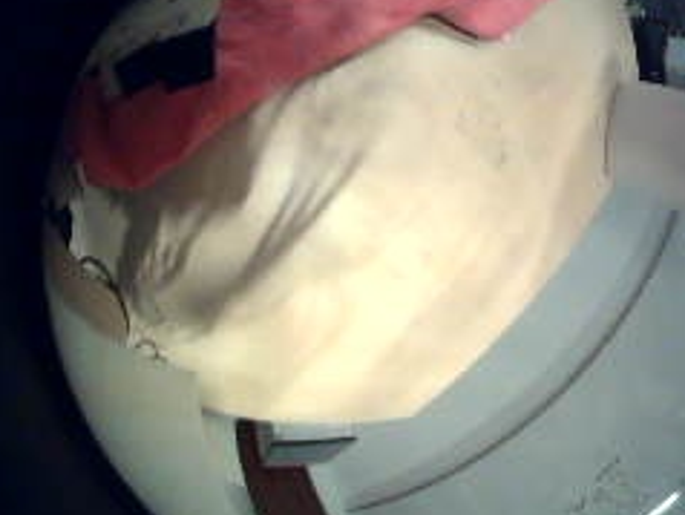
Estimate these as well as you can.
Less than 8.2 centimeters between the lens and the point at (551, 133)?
no
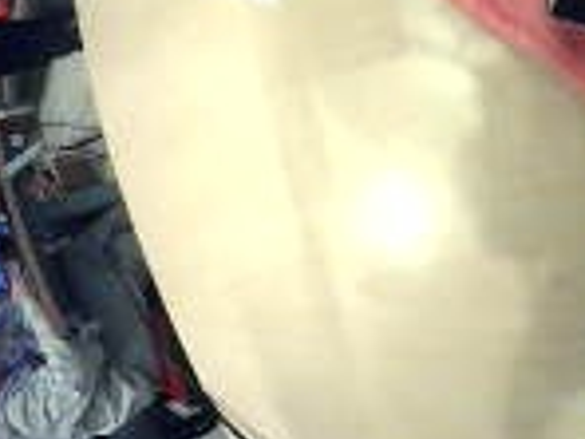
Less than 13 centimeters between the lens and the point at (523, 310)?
yes
